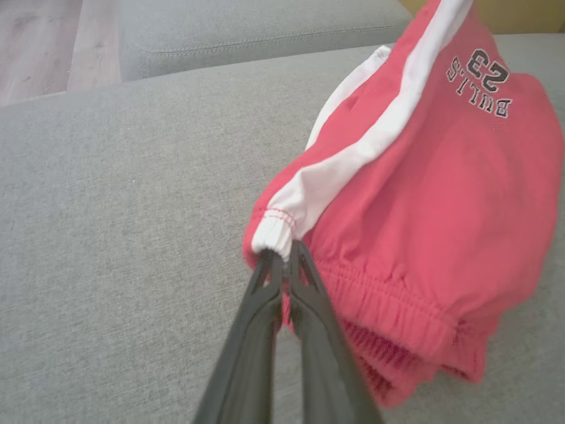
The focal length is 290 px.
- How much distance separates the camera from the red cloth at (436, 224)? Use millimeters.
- 133mm
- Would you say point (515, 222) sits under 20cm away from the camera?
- Yes
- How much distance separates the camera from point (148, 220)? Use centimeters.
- 18.4cm
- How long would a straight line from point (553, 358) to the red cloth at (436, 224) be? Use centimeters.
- 10.5cm
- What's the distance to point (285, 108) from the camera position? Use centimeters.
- 26.1cm
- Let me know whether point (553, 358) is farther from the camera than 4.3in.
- Yes
